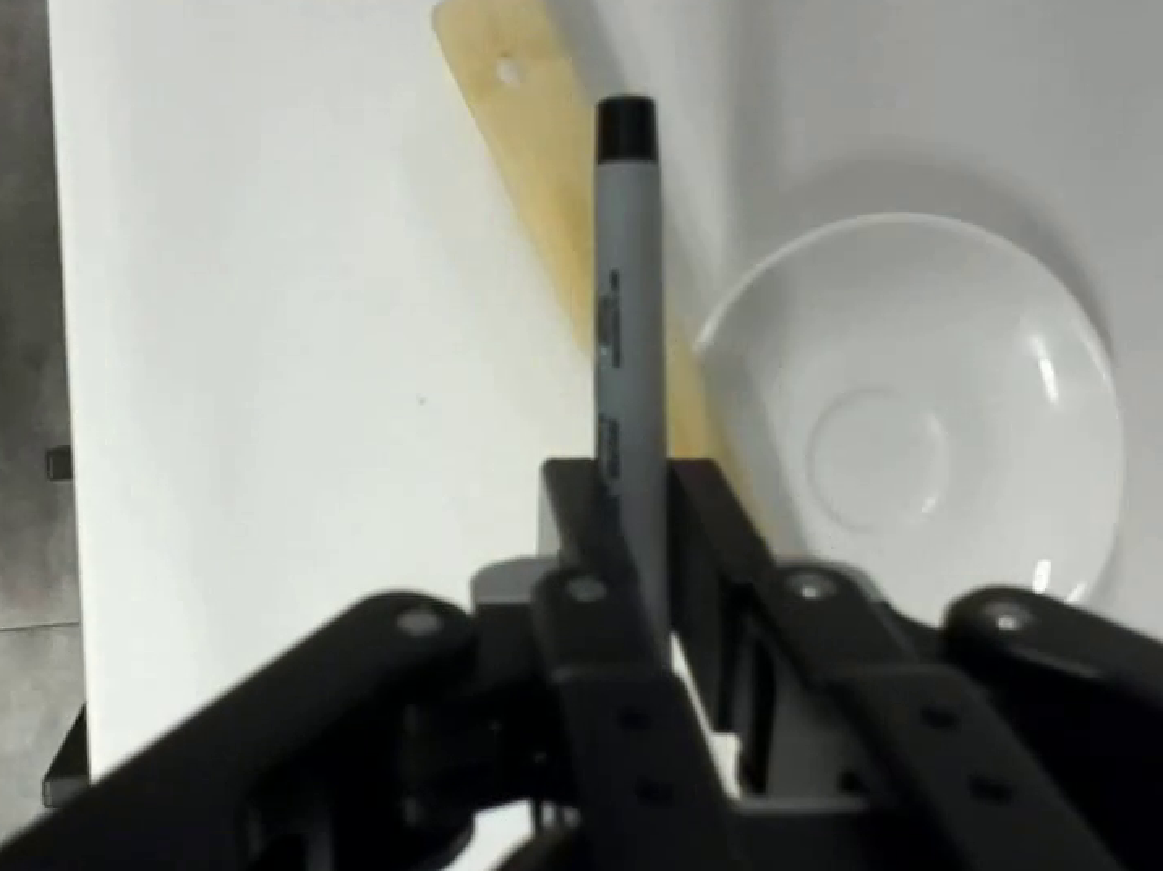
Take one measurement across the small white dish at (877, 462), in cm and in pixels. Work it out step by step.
Real span ~ 10.0 cm
Edge pixels: (730, 442), (1113, 388)
Apparent span = sqrt((1113 - 730)**2 + (442 - 388)**2) = 387 px
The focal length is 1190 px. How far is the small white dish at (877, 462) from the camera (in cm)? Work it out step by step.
Distance = focal length * real span / apparent span = 1190 * 10.0 / 387 = 30.7 cm
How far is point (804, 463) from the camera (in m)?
0.293
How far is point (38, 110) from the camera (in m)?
1.048
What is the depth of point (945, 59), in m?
0.298
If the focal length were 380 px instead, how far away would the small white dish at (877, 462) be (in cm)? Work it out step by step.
Distance = focal length * real span / apparent span = 380 * 10.0 / 387 = 9.8 cm
